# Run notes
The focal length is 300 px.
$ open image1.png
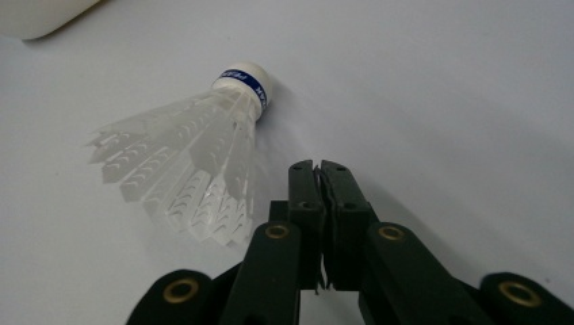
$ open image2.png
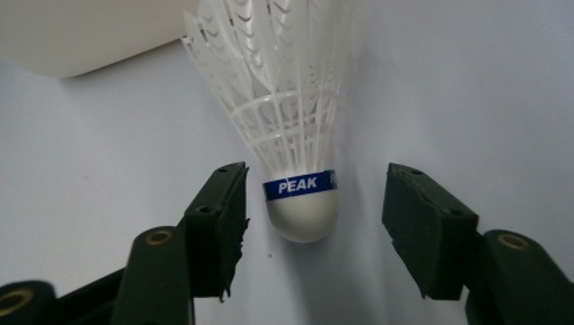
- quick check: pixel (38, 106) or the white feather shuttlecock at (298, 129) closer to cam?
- The white feather shuttlecock at (298, 129).
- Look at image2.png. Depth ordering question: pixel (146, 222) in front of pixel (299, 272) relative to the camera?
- No.
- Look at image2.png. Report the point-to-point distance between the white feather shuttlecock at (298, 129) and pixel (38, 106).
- Roughly 165 millimeters.
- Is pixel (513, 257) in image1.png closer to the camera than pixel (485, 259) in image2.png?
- No.
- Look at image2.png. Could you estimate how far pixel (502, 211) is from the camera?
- Roughly 104 millimeters.
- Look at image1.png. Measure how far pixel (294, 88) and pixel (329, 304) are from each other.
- Roughly 102 millimeters.
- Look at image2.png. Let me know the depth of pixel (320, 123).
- Roughly 93 millimeters.
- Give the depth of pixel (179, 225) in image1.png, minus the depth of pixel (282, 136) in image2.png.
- 27 millimeters.
